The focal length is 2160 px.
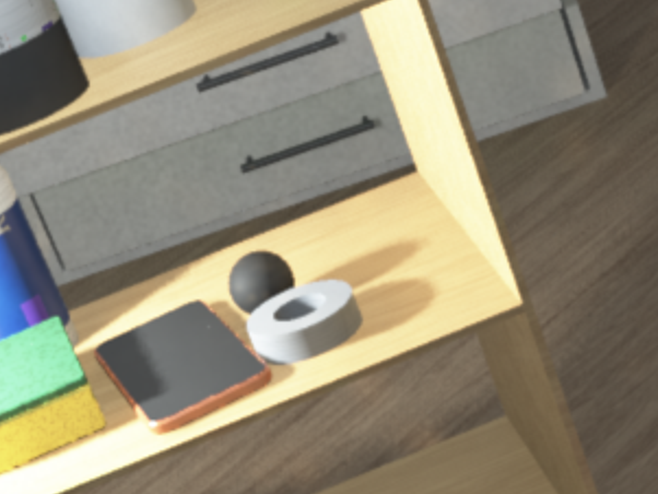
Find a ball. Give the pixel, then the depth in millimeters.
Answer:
(259,278), 1263 millimeters

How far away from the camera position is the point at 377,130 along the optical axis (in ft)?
8.57

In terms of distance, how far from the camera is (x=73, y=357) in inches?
48.70

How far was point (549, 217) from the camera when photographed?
2329mm

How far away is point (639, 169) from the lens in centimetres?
236.6

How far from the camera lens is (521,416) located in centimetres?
139.8

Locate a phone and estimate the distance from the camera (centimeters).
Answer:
(182, 366), 124.1 centimeters

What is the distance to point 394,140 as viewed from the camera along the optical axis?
261.7 cm
